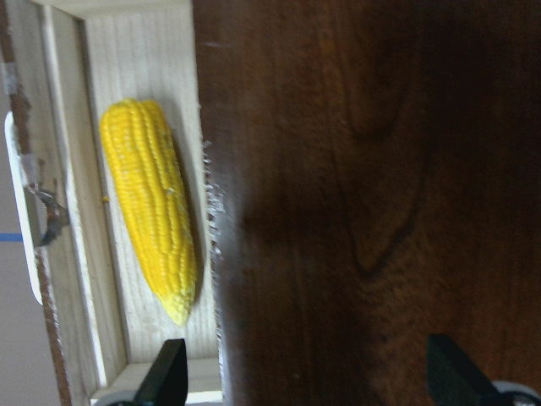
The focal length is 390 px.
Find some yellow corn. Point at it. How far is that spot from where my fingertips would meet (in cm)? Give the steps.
Where the fingertips would meet: pixel (303, 345), depth ≈ 16.0 cm
Yellow corn: pixel (133, 128), depth ≈ 27.7 cm
Forward = object depth - fingertip depth = 27.7 - 16.0 = 11.7 cm
Right of the fingertips ≈ -11.1 cm
Down from the fingertips ≈ -11.1 cm
Straight-line distance = √(forward² + right² + down²) = √(11.7² + (-11.1)² + (-11.1)²) = 19.6 cm
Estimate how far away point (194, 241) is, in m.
0.321
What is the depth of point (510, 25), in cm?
16.4
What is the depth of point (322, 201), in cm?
17.6
